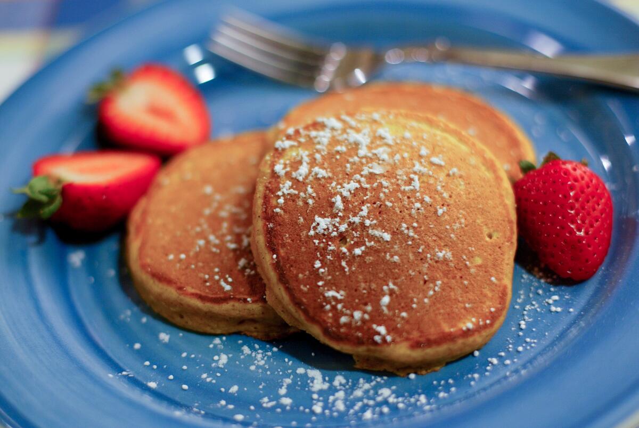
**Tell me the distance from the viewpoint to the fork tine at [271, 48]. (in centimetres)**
That's 34.9 centimetres.

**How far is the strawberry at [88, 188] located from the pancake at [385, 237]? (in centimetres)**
Straight line: 10.4 centimetres.

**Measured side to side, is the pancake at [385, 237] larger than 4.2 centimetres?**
yes

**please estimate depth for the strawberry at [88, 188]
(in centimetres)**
The depth is 28.4 centimetres.

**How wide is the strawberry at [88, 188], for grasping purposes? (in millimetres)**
Approximately 27 millimetres.

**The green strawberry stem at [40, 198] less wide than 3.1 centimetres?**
yes

